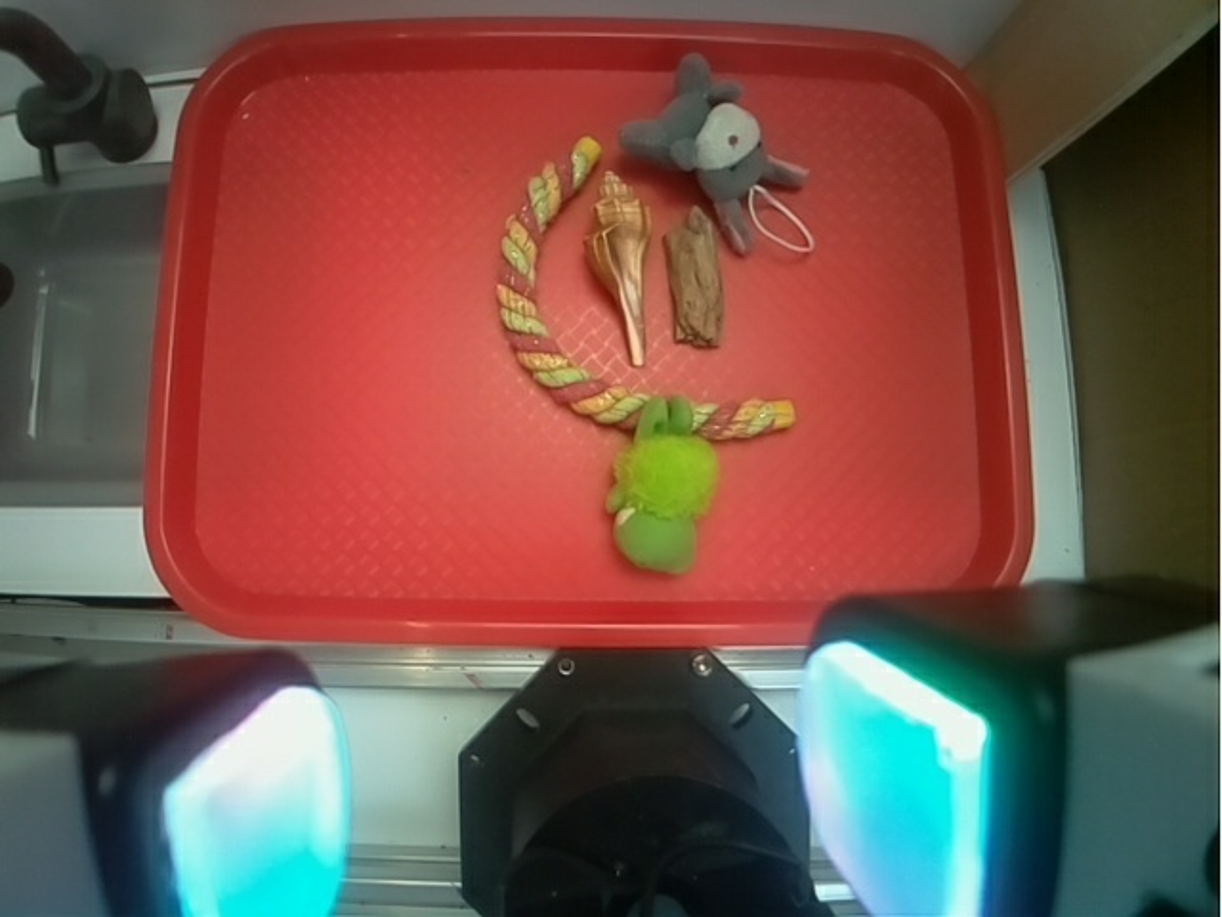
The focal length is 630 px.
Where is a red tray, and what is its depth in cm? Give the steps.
Pixel: (344, 518)
Edges: (157, 334), (1018, 334)
Size in pixels = 1018 - 157 = 861 px
Physical size ≈ 41.2 cm
Distance from the camera = focal length · physical size / size in pixels = 630 · 41.2 / 861 = 30.1 cm
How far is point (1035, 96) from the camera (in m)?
0.271
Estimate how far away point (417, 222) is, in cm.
30.7
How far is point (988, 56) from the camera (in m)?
0.297
